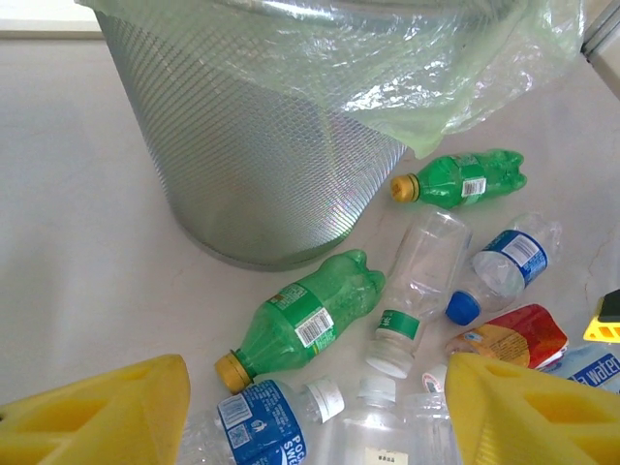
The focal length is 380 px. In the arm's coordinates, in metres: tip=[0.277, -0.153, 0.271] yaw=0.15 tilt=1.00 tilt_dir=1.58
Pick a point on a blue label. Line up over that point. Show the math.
Blue label: pixel (259, 421)
Where the gripper would land: (257, 426)
Gap right in the image ≈ 0.000 m
Gap up in the image ≈ 0.003 m
Image right, in the arm's axes = (cos(yaw), sin(yaw)) = (cos(0.15), sin(0.15)) = (0.989, 0.149)
Image up, in the arm's axes = (-sin(yaw), cos(yaw)) = (-0.149, 0.989)
Move = gap right * image right + gap up * image up = 0.000 * (0.989, 0.149) + 0.003 * (-0.149, 0.989) = (0.000, 0.003) m
Target = tip + move = (0.277, -0.153) + (0.000, 0.003) = (0.277, -0.150) m
Length of the move = sqrt(0.000^2 + 0.003^2) = 0.003 m
Already lined up (within 0.02 m)? 0.003 < 0.02, so yes
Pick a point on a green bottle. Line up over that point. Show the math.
Green bottle: pixel (294, 326)
Where the gripper would land: (257, 426)
Gap right in the image ≈ 0.023 m
Gap up in the image ≈ 0.070 m
Image right, in the arm's axes = (cos(yaw), sin(yaw)) = (cos(0.15), sin(0.15)) = (0.989, 0.149)
Image up, in the arm's axes = (-sin(yaw), cos(yaw)) = (-0.149, 0.989)
Move = gap right * image right + gap up * image up = 0.023 * (0.989, 0.149) + 0.070 * (-0.149, 0.989) = (0.012, 0.073) m
Target = tip + move = (0.277, -0.153) + (0.012, 0.073) = (0.289, -0.080) m
Length of the move = sqrt(0.012^2 + 0.073^2) = 0.074 m
Already lined up (within 0.02 m)? 0.074 >= 0.02, so no
